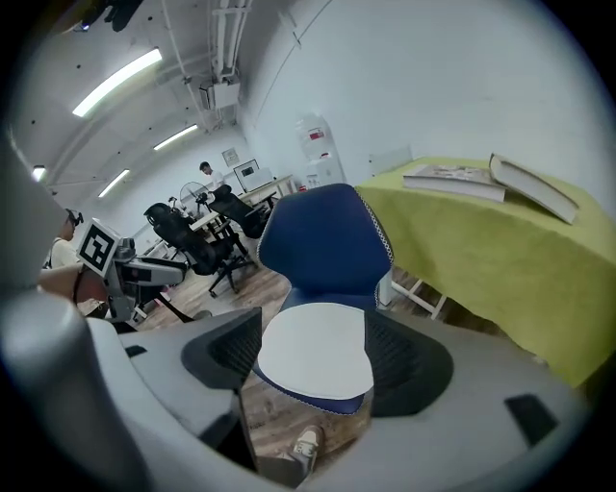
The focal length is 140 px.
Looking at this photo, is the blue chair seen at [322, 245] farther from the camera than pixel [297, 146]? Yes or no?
no
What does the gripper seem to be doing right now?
It seems to be gripping or handling a flat, white, rounded object.
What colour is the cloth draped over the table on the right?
The cloth is yellow-green.
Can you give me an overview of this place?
This looks like an office or workshop with white walls, a wood-look floor and long ceiling lights. A chair stands in front of the gripper, with a cloth-covered table holding books to the right. Desks, black office chairs and a couple of people can be seen toward the left and back.
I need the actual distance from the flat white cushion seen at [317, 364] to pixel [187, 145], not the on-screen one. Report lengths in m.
6.402
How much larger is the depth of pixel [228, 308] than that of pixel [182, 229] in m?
0.287
